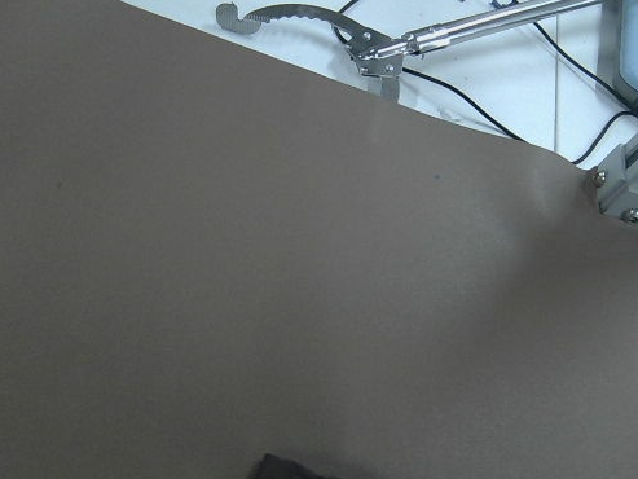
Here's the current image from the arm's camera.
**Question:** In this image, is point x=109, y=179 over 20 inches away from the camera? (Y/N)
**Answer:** N.

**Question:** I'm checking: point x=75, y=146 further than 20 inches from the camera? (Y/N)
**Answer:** N.

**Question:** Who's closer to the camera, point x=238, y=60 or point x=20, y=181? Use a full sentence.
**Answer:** Of point x=238, y=60 and point x=20, y=181, the lower depth value goes to point x=20, y=181.

